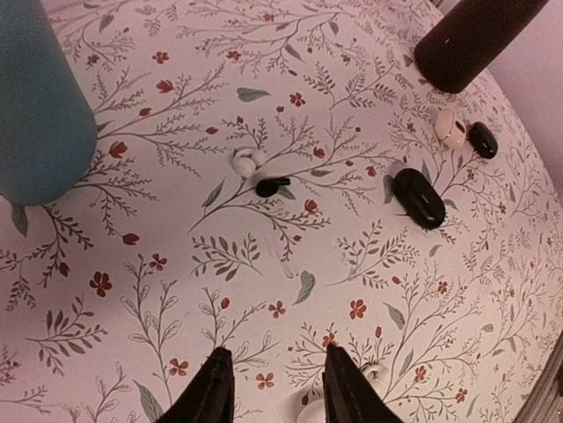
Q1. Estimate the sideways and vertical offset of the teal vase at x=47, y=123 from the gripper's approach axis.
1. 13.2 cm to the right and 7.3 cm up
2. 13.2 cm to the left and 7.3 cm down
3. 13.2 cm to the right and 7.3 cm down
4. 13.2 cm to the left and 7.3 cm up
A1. 4

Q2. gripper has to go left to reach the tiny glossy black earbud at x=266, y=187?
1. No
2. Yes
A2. 2

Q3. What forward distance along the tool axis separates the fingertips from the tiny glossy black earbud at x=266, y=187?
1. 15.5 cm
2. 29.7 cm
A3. 1

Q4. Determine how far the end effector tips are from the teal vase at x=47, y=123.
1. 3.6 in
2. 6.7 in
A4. 2

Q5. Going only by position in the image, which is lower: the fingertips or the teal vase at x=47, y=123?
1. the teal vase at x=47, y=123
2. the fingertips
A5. 2

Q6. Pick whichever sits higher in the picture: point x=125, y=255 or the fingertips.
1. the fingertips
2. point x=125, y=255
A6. 2

